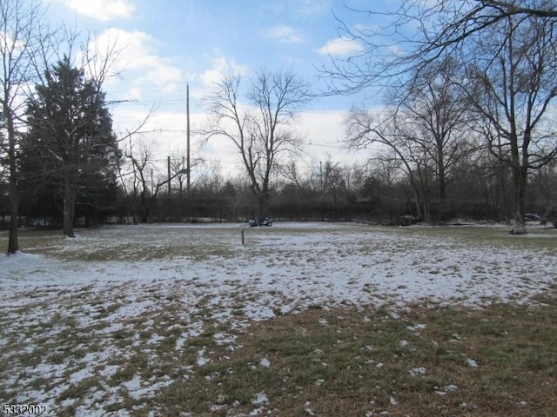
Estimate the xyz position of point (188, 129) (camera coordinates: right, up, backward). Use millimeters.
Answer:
(-10135, 8960, -43844)

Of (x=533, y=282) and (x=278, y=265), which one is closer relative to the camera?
(x=533, y=282)

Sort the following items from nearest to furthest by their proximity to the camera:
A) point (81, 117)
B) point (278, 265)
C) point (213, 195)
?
point (278, 265) → point (81, 117) → point (213, 195)

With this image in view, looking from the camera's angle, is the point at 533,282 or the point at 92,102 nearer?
the point at 533,282

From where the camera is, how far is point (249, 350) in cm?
425

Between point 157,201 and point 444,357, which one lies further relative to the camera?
point 157,201

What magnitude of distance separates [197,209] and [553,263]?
118ft

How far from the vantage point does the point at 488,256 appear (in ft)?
35.0

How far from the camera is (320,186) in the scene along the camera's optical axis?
2454 inches

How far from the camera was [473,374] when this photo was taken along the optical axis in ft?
11.6

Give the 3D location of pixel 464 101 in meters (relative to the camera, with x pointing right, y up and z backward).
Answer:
(2.99, 1.73, -6.28)

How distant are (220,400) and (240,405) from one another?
0.18m

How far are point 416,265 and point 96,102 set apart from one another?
11.0 meters

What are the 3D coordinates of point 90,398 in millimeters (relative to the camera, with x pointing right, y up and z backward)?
(-1568, -1582, -3242)

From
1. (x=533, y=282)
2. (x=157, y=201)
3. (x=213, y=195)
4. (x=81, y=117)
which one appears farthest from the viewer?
(x=213, y=195)

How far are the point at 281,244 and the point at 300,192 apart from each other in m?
40.6

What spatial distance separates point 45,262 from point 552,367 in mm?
11596

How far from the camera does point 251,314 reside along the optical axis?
224 inches

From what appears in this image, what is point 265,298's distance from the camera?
653 centimetres

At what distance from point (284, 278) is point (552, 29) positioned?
587 centimetres

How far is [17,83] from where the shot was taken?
1145 cm

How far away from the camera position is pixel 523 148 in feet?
69.6

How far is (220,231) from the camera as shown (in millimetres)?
25250
